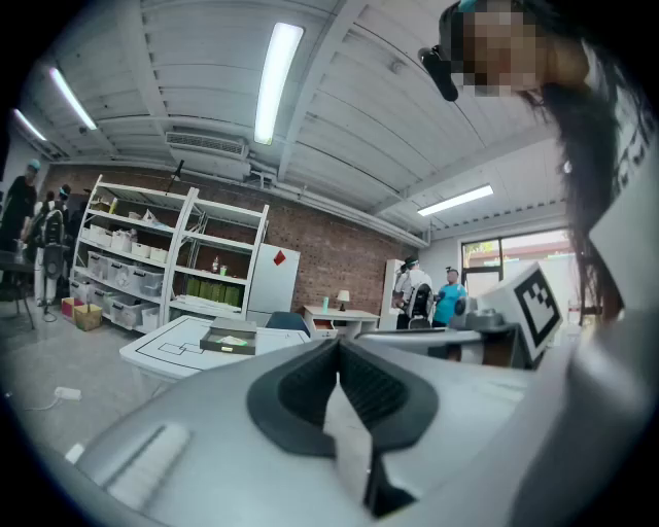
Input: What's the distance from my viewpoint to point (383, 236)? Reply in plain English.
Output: In camera coordinates, point (383, 236) has a depth of 3.48 m.
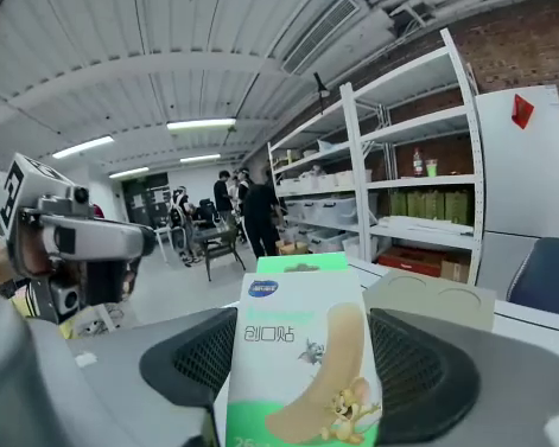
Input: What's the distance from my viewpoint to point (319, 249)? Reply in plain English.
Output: In camera coordinates, point (319, 249) has a depth of 2.11 m.
